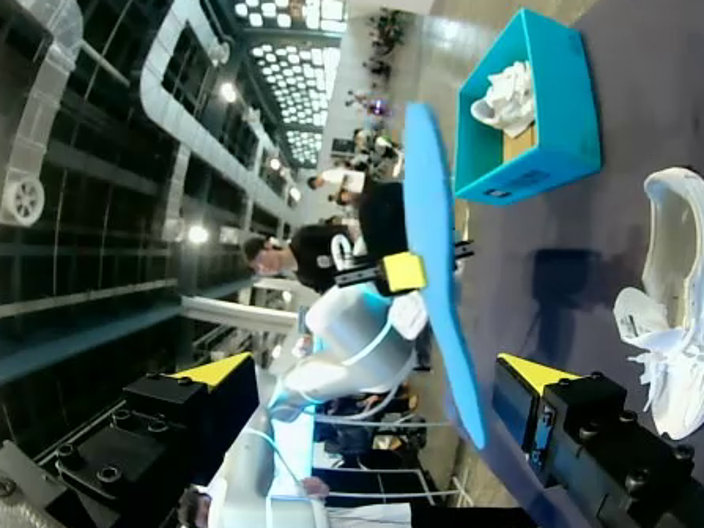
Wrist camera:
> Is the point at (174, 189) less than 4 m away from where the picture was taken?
No.
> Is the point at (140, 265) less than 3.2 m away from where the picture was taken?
No.
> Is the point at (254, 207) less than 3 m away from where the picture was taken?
No.
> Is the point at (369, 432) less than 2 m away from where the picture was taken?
No.
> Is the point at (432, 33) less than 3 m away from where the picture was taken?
No.
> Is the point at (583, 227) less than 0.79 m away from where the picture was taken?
Yes.
